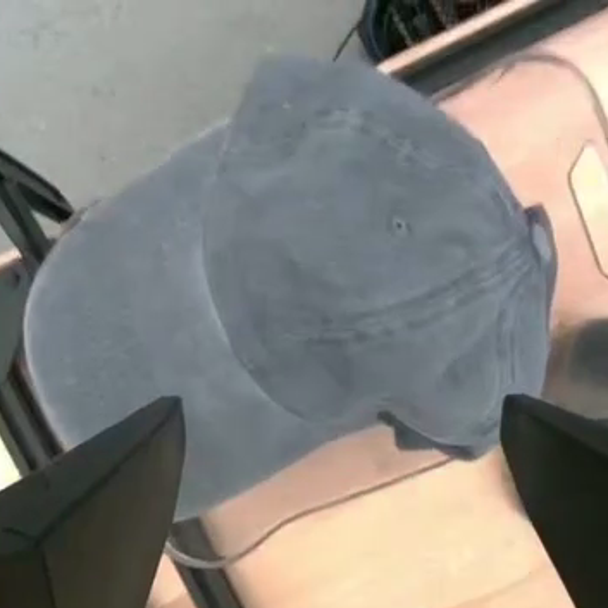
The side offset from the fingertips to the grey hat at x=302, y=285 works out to 0.4 centimetres to the left.
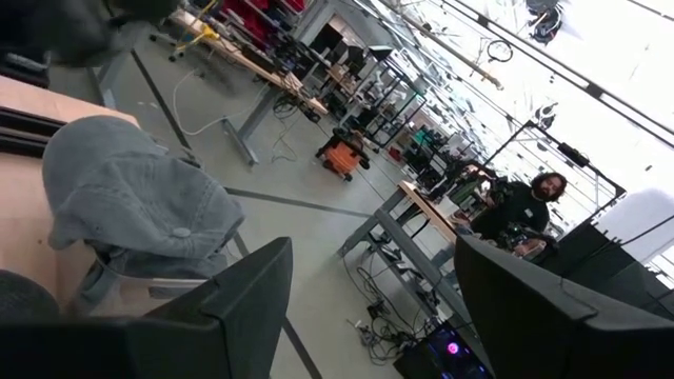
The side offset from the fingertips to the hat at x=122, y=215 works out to 18.9 centimetres to the left.
